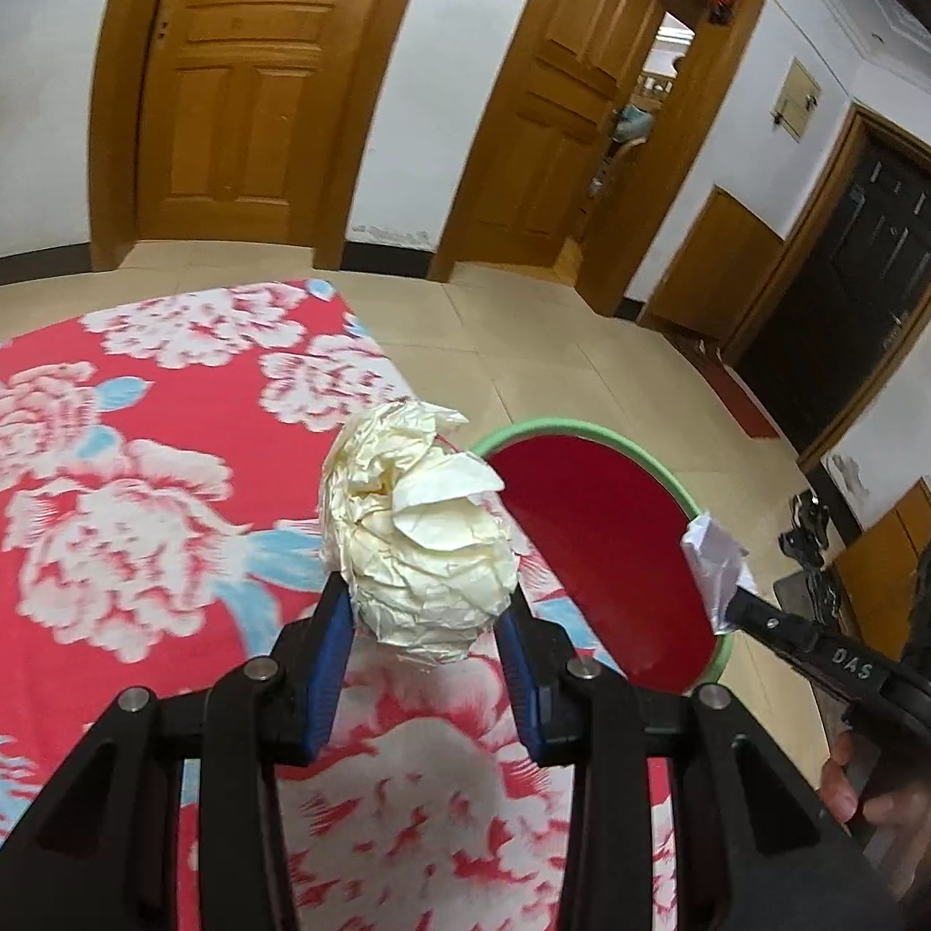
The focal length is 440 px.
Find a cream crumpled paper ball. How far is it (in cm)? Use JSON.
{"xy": [421, 542], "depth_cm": 10.4}
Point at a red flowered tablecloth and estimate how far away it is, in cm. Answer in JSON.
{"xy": [74, 501], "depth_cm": 17.3}
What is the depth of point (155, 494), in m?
0.191
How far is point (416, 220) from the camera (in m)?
1.444
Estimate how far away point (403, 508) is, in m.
0.106
